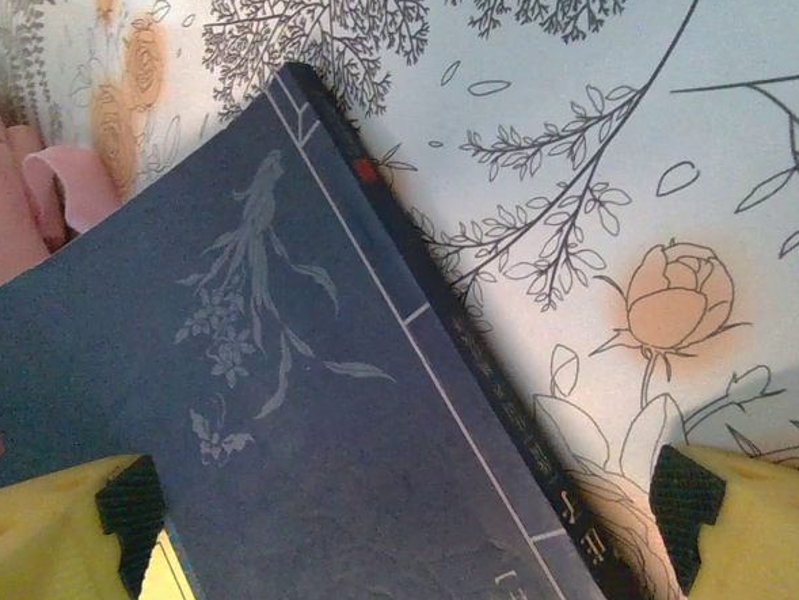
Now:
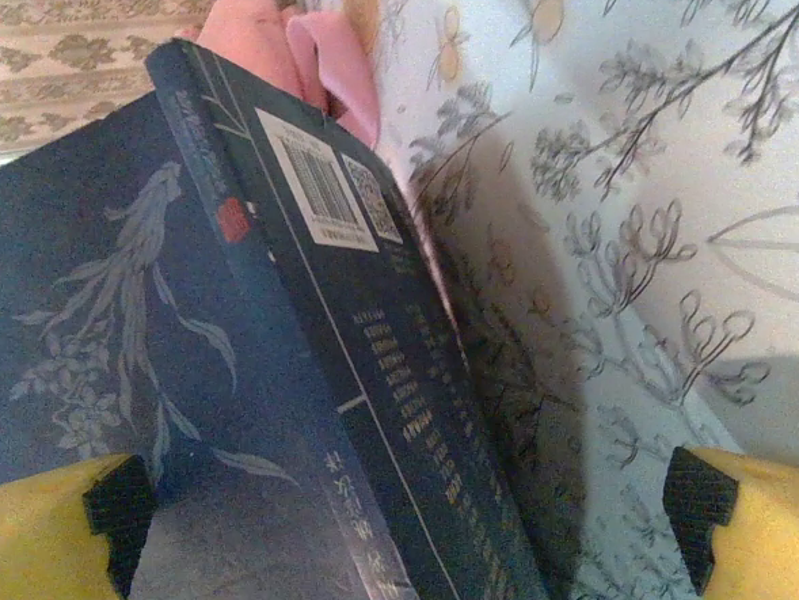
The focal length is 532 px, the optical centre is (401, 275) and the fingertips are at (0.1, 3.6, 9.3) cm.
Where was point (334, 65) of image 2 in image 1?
[83, 207]
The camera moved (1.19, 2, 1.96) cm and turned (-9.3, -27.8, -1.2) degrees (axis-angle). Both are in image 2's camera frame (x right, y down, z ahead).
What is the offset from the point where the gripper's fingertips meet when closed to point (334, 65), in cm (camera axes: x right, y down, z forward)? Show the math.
Match in image 1: (83, 207)
Lens distortion: small
With the camera's turn undone = (83, 207) rotated by (9.3, 27.8, 1.2) degrees = (370, 128)
Shift in y = 128 - 65 = 63 px
Pixels from centre = 128 - 275 = -147 px
Depth = (focal length × move down - pixels from centre × move ahead) / shift = (532 × 2 - (-147) × 1.96) / 63 = (1064 - (-288.12)) / 63 = 1352.12 / 63 = 21.5 cm
Right of the camera = (x - centre x) × depth / focal length = (334 - 401) × 21.5 / 532 = -2.7 cm
Down from the camera = (y - centre y) × depth / focal length = (65 - 275) × 21.5 / 532 = -8.5 cm
Offset = (right, down, depth) - fingertips = (-2.7, -8.5, 21.5) - (0.1, 3.6, 9.3) = (-2.8, -12.1, 12.2) cm
Between the fingers? no
